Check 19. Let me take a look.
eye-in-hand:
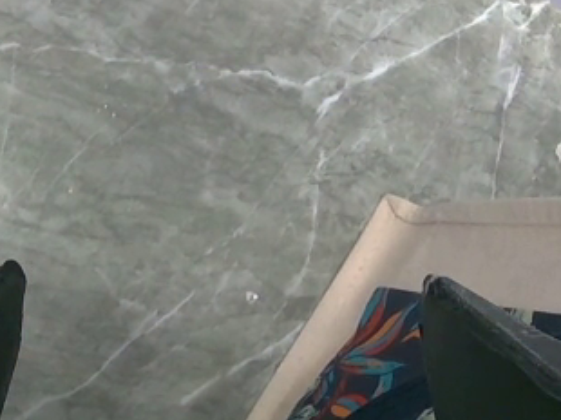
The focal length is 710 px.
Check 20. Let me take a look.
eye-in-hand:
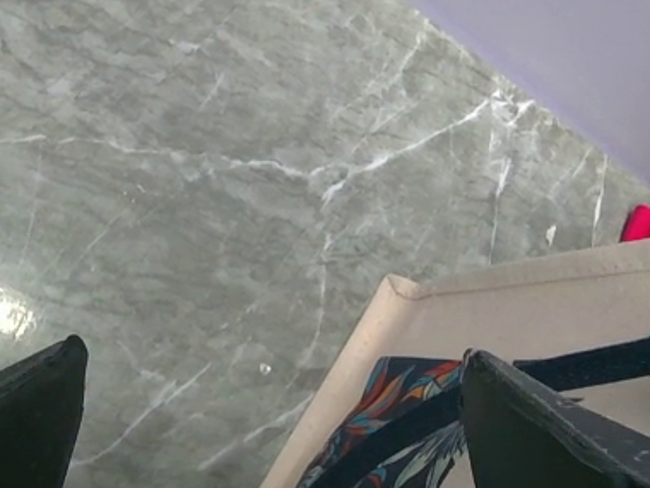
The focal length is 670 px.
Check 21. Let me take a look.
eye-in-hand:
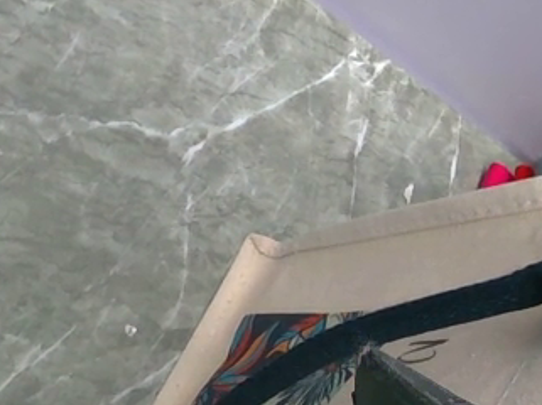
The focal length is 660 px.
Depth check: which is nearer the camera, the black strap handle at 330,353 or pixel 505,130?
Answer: The black strap handle at 330,353.
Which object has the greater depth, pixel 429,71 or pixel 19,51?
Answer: Pixel 429,71.
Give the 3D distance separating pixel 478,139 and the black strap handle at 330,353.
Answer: Roughly 0.393m.
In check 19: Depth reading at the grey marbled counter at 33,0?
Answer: Roughly 0.334m.
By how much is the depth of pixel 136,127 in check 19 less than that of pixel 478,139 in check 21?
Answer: 0.229m.
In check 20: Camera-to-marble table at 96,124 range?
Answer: Roughly 0.362m.
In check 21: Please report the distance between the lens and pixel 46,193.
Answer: Roughly 0.360m.
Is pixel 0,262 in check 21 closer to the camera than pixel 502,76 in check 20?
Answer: Yes.
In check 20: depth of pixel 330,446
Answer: Roughly 0.365m.
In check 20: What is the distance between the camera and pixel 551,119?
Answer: Roughly 0.531m.
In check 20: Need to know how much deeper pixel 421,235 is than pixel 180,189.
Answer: Roughly 0.076m.
